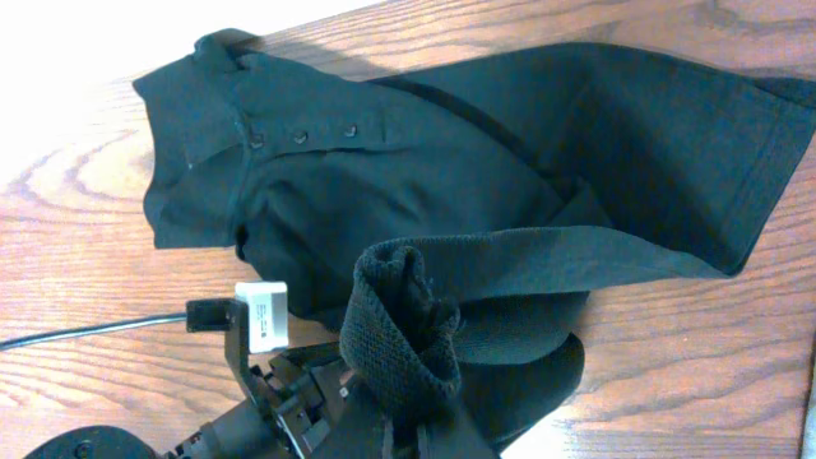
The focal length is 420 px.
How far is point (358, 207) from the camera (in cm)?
34.4
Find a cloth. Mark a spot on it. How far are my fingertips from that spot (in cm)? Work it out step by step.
Where the fingertips would meet: pixel (403, 379), depth: about 9.5 cm
Cloth: pixel (570, 167), depth: about 29.9 cm
Forward = object depth - fingertip depth = 29.9 - 9.5 = 20.4 cm
Right of the fingertips: about 12.1 cm
Down from the fingertips: about -7.8 cm
Straight-line distance = sqrt(forward^2 + right^2 + down^2) = sqrt(20.4^2 + 12.1^2 + (-7.8)^2) = 25.0 cm
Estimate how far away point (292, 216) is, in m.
0.361
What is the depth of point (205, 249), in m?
0.397
